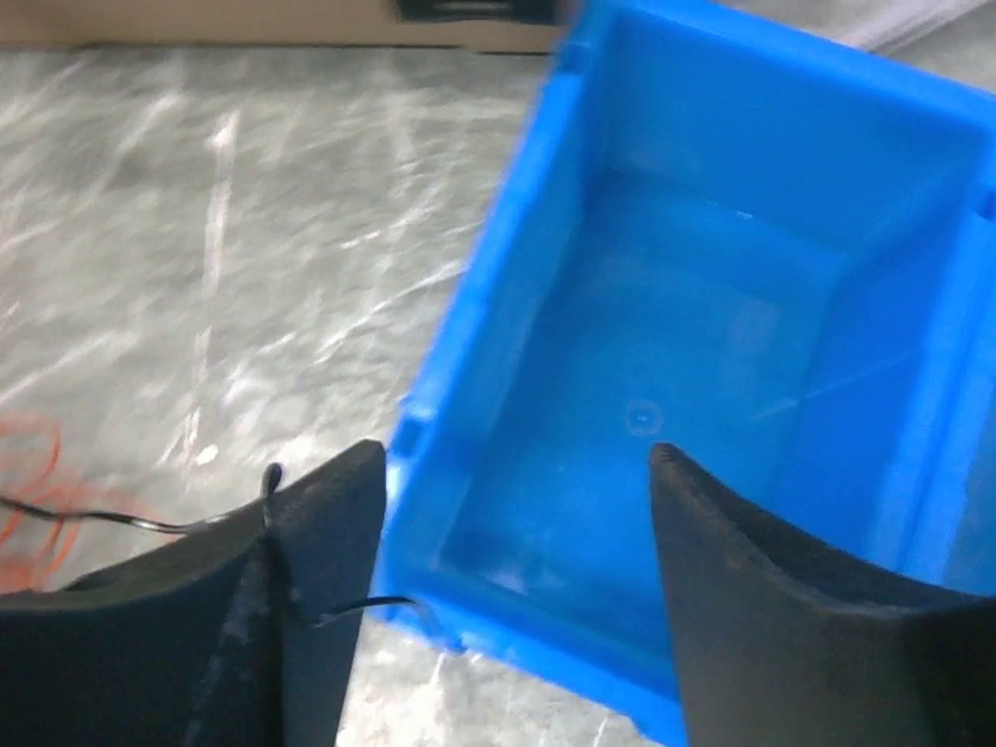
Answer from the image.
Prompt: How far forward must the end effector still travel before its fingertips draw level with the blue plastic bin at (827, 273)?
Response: 15.8 centimeters

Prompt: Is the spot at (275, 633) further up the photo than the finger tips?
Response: No

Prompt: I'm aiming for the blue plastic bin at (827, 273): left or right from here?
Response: Right

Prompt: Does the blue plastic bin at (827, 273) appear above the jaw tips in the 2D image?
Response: Yes

